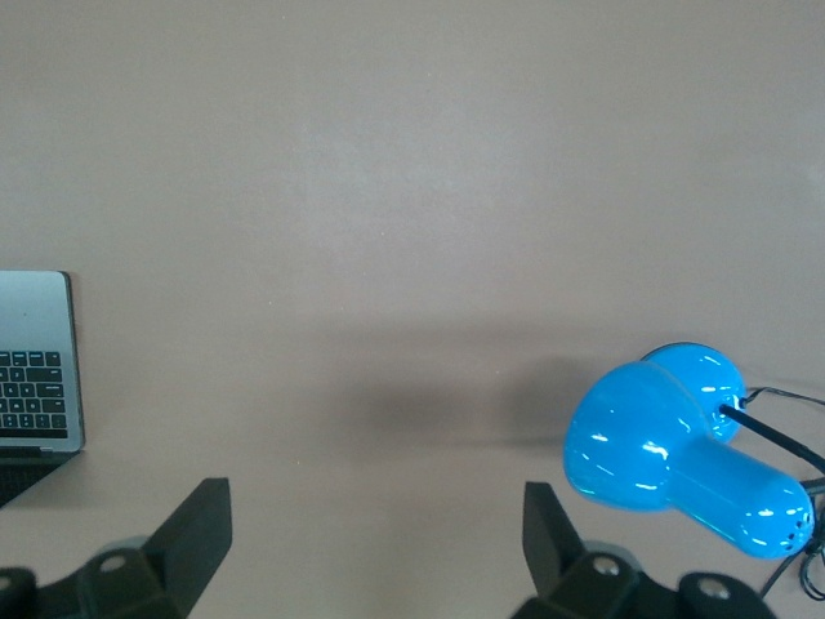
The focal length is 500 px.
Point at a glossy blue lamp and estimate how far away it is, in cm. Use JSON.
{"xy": [649, 435], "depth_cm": 33.2}
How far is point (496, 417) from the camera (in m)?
0.579
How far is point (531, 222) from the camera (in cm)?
54.8
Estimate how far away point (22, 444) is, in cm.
57.9
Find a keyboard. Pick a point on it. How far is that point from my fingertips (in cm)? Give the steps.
Where the fingertips would meet: at (382, 493), depth ≈ 16.4 cm
Keyboard: at (32, 405), depth ≈ 57.3 cm
Ahead = object depth - fingertip depth = 57.3 - 16.4 = 40.9 cm
Right of the fingertips ≈ -43.3 cm
Down from the fingertips ≈ 4.9 cm
Total distance = sqrt(ahead^2 + right^2 + down^2) = sqrt(40.9^2 + (-43.3)^2 + 4.9^2) = 59.8 cm
